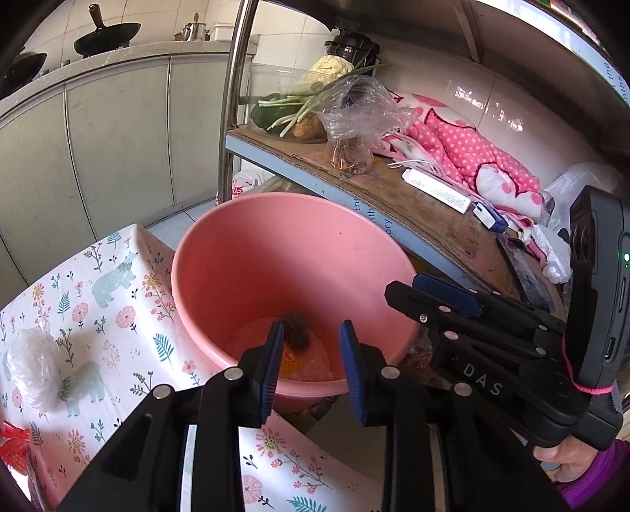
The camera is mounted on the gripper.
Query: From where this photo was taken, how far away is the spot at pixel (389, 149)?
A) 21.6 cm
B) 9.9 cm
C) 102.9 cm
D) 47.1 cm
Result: D
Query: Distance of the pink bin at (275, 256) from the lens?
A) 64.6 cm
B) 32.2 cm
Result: B
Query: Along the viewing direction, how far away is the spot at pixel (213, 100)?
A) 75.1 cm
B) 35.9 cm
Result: A
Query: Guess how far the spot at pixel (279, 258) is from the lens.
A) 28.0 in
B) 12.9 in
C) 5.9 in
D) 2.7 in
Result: B
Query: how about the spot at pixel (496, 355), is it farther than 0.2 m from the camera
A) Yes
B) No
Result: B
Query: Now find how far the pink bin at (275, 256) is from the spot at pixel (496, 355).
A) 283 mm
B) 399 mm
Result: A
